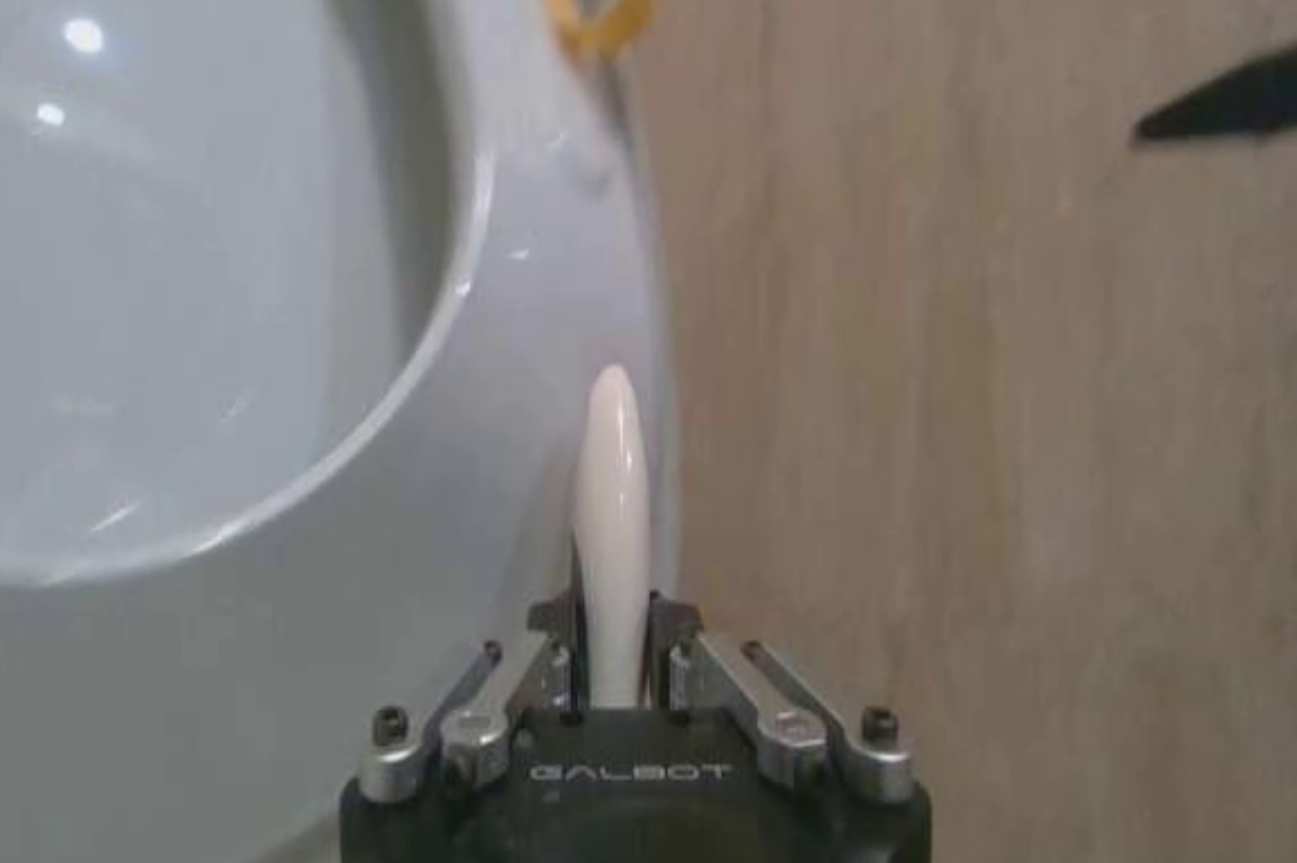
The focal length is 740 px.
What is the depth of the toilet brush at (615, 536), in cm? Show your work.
Actual size ≈ 1.9 cm
Edges: (575, 539), (649, 535)
Size in the image = √((649 − 575)² + (539 − 535)²) = 74 px
Distance = focal length × actual size ÷ size in the image = 740 × 1.9 ÷ 74 = 19.0 cm
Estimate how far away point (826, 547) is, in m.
0.508
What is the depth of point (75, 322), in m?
0.209
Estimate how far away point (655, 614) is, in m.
0.183
